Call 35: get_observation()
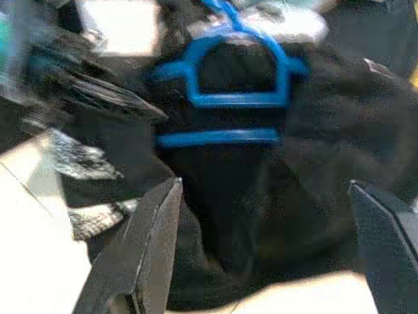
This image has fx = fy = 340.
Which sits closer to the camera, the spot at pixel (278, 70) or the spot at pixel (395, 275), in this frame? The spot at pixel (395, 275).
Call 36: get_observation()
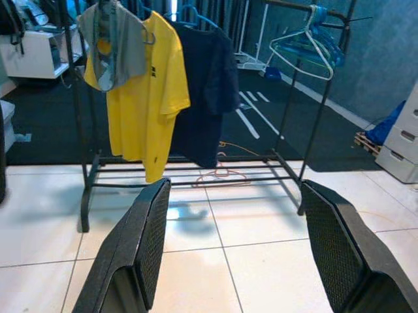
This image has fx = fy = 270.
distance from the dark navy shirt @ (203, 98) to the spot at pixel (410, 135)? About 125.5 cm.
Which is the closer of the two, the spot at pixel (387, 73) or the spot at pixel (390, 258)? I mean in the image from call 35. The spot at pixel (390, 258).
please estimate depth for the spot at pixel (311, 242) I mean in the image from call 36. About 10.1 cm.
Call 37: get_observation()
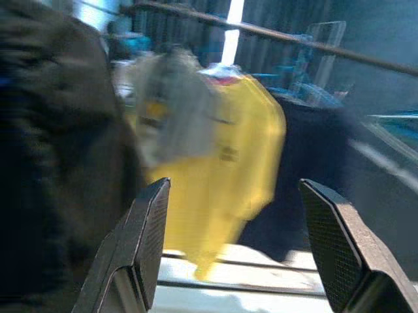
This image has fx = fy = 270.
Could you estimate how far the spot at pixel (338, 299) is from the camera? About 7.9 cm.
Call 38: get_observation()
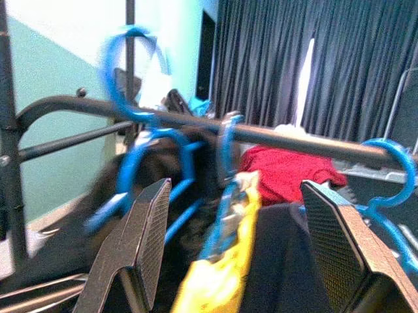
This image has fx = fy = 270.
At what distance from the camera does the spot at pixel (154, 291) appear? About 8.2 cm.
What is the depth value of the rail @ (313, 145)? About 25.3 cm.
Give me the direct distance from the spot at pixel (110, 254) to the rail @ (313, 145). About 22.5 cm.
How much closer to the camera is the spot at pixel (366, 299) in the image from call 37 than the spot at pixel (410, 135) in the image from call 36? 135.1 cm.
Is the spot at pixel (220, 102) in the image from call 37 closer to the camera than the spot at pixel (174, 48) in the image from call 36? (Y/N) Y.
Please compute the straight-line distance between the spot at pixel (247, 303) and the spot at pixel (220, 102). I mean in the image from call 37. About 72.5 cm.
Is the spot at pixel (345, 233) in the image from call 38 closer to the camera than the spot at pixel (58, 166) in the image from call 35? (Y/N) Y.
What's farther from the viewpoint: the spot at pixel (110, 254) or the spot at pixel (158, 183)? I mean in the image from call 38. The spot at pixel (158, 183).
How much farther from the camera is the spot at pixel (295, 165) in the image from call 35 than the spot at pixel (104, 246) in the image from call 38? 16.1 cm.
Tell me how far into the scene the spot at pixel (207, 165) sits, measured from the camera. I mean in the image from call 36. About 101.1 cm.
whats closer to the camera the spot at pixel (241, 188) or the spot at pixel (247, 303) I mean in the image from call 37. The spot at pixel (241, 188).
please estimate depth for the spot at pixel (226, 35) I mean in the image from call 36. About 75.9 cm.
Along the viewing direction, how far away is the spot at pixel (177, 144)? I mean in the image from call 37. About 54.7 cm.
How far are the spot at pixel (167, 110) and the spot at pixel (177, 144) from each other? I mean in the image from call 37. About 7.5 cm.
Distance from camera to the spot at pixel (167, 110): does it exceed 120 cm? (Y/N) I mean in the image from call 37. N.
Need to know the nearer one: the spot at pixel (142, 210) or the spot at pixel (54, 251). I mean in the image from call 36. The spot at pixel (142, 210).
